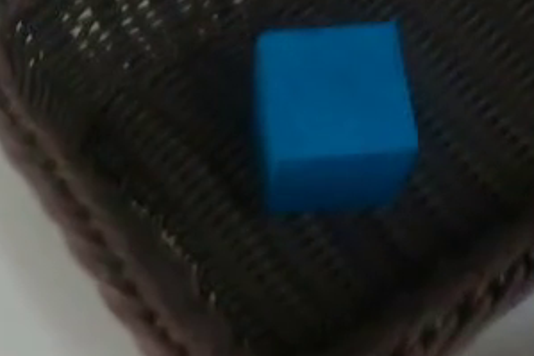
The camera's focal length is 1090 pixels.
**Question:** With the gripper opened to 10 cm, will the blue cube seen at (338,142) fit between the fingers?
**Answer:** Yes

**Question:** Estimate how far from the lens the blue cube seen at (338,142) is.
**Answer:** 14.2 in

